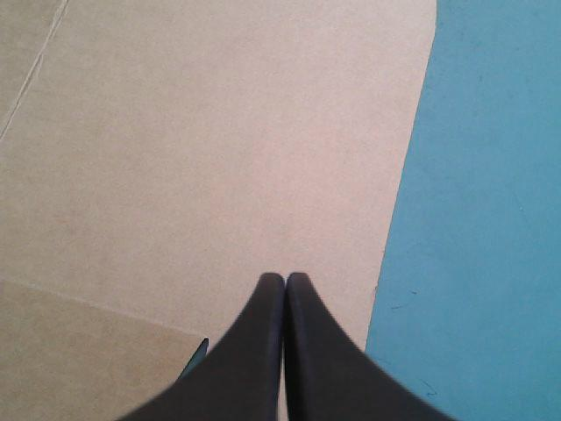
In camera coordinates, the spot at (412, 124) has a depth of 33.1 centimeters.
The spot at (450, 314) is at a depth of 29.9 centimeters.
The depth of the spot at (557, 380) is 29.3 centimeters.
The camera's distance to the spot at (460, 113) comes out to 33.6 centimeters.
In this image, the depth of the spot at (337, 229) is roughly 30.7 centimeters.
